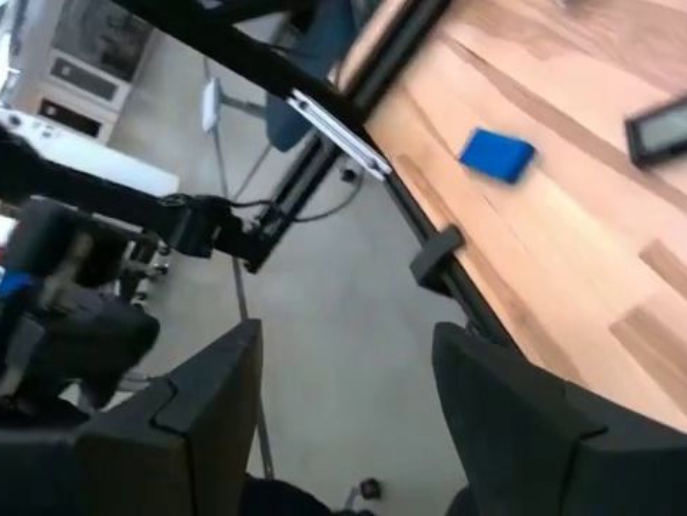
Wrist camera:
(1) Find the depth of the surface at (596, 316). Give it in millimeters. Just the number.
Solution: 315
(2) How far are the surface at (215, 366) and the surface at (596, 316) from each other in millimeters? Just the number.
Solution: 302
(3) Where along the depth axis is the surface at (495, 258), counting from the camera in millimeters? Just the number.
Solution: 394
(4) If I'm looking through this camera, how far away is the surface at (654, 154) in millimeters? Just the number.
Solution: 311
(5) Is the surface at (318, 341) out past 2600 mm from the camera? (Y/N)
Solution: N.
